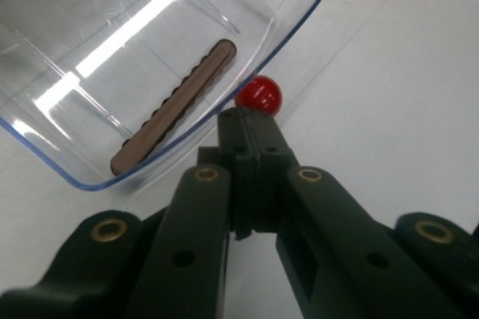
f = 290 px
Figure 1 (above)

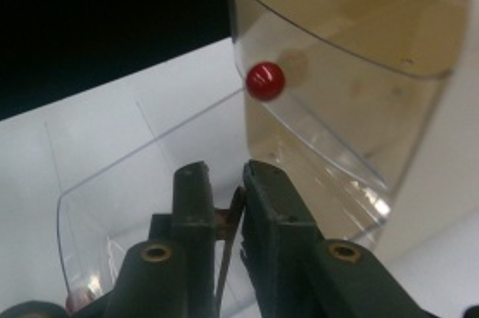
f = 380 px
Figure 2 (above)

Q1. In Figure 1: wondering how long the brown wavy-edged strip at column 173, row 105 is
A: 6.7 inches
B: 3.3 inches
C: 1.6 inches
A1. B

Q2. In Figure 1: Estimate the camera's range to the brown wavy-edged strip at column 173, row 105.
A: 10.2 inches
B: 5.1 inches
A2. B

